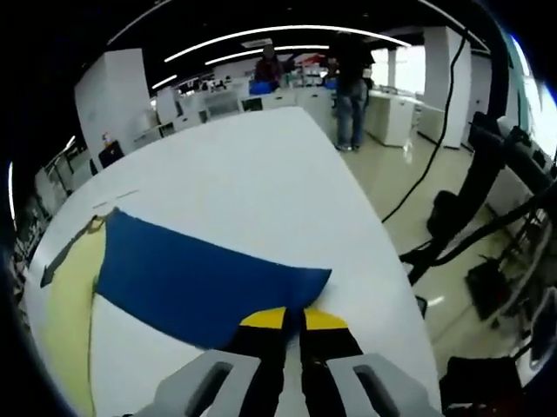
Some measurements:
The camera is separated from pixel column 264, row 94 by 5.7 ft.
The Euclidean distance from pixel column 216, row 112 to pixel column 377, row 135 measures 7.0 ft.
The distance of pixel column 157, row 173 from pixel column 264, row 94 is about 6.3 ft.
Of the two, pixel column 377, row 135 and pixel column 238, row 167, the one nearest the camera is pixel column 238, row 167.
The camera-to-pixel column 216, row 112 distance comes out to 5.7 ft.
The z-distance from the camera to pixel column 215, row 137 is 1.7 ft.
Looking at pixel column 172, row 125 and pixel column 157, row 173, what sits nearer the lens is pixel column 157, row 173.
